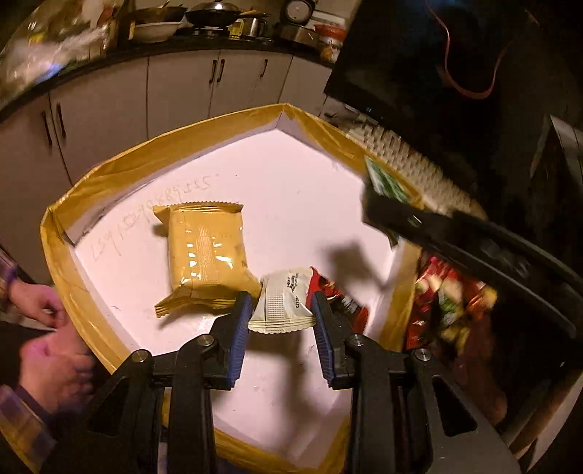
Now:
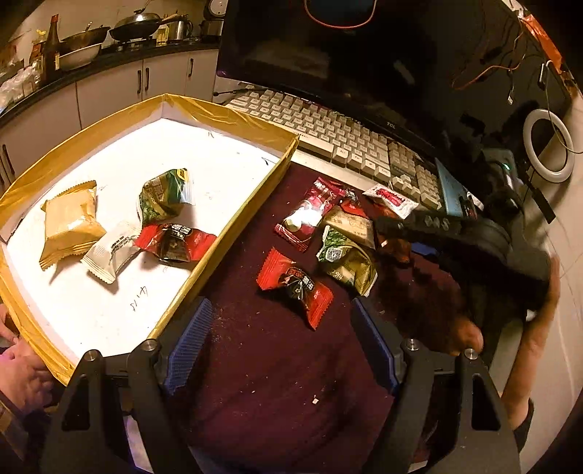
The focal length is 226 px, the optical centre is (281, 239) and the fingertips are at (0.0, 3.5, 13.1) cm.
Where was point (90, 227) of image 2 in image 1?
[246, 276]
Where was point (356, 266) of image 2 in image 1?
[459, 329]
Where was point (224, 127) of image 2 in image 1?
[347, 160]
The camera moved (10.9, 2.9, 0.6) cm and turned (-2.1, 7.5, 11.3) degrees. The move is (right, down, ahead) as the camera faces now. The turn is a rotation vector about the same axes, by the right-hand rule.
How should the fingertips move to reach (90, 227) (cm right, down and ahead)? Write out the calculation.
Same point in image 1: (246, 276)
Lens distortion: too large to triangulate
Estimated depth: about 12.1 cm
Right of the camera: about -14.0 cm
Down from the camera: about -0.9 cm
From the fingertips = (right, down, depth) - fingertips = (-14.0, -0.9, 12.1) - (0.0, 3.5, 13.1) = (-14.0, -4.4, -1.0) cm
Between the fingers? no
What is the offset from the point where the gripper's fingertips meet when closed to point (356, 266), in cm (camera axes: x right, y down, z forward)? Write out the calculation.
Same point in image 1: (459, 329)
Lens distortion: too large to triangulate
Estimated depth: about 18.3 cm
Right of the camera: about 6.4 cm
Down from the camera: about 2.3 cm
From the fingertips = (right, down, depth) - fingertips = (6.4, 2.3, 18.3) - (0.0, 3.5, 13.1) = (6.4, -1.2, 5.2) cm
Between the fingers? no
